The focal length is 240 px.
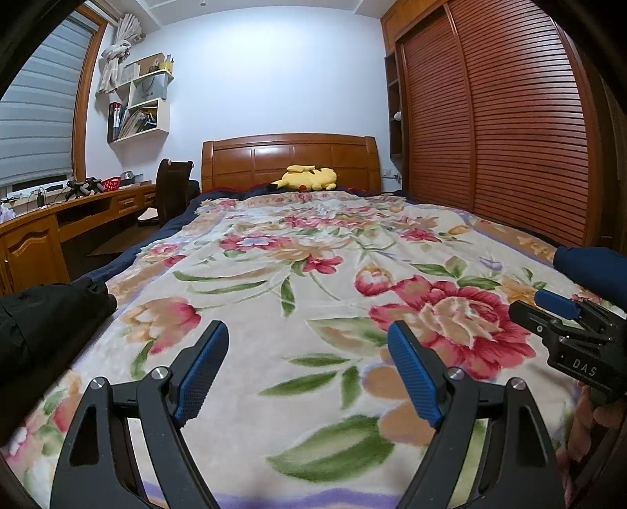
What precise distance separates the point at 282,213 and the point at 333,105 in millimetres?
1292

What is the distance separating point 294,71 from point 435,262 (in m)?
2.011

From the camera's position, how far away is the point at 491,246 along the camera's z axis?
57.3 centimetres

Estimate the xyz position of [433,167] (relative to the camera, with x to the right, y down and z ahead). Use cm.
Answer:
(80.5, -61.0, 130.4)

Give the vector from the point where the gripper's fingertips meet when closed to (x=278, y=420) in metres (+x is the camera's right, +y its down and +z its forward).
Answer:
(-0.025, 0.103, 0.048)

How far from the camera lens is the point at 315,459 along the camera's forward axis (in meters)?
0.139

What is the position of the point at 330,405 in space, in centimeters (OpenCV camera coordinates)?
(2.1, 13.1, 19.4)

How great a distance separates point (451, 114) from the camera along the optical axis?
3.281 feet

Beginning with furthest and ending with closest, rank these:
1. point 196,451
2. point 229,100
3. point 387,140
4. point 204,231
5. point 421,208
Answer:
point 387,140 → point 229,100 → point 421,208 → point 204,231 → point 196,451

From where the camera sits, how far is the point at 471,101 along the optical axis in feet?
2.635

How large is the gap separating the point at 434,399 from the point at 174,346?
0.301 meters

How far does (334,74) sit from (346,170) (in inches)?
36.46

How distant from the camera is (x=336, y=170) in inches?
72.08

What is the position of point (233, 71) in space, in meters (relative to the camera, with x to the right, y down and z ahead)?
(-0.629, -1.649, 1.519)

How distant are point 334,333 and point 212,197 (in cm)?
151.4

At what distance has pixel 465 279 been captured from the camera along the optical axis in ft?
1.376

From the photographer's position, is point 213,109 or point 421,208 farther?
point 213,109

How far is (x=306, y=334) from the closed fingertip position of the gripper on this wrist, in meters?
0.181

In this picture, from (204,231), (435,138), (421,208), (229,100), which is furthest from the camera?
(229,100)

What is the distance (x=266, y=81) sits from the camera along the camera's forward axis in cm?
160.1

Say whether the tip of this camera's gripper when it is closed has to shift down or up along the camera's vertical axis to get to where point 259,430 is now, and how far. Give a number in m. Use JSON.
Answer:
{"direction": "down", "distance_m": 0.108}

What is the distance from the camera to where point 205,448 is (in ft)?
0.465

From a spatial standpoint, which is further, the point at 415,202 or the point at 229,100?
the point at 229,100

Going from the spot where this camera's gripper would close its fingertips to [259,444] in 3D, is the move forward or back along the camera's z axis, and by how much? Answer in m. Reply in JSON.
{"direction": "forward", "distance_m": 0.022}

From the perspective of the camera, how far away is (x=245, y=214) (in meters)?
1.215

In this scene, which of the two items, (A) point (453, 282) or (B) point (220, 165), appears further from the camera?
(B) point (220, 165)

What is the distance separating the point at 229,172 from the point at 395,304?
1746mm
